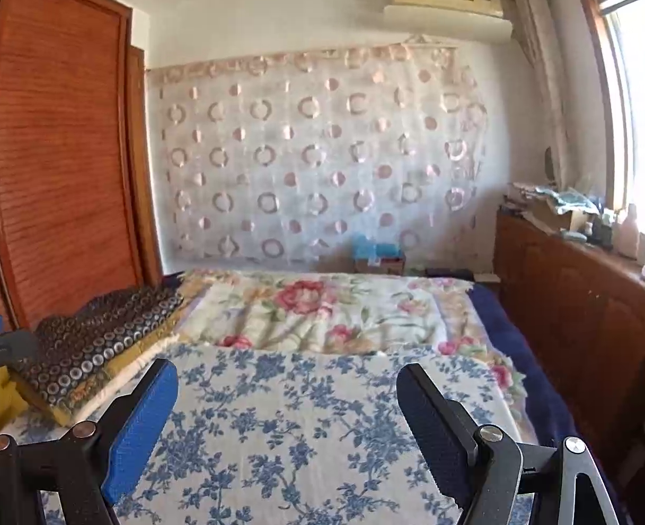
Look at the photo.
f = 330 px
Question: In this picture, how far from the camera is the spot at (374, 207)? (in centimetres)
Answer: 207 cm.

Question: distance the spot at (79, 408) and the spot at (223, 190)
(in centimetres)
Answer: 194 cm.

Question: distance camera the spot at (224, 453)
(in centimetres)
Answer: 30 cm.

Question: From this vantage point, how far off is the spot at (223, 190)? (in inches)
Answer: 82 in.

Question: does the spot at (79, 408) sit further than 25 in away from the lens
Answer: No.

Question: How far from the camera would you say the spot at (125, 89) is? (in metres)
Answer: 1.07 m.

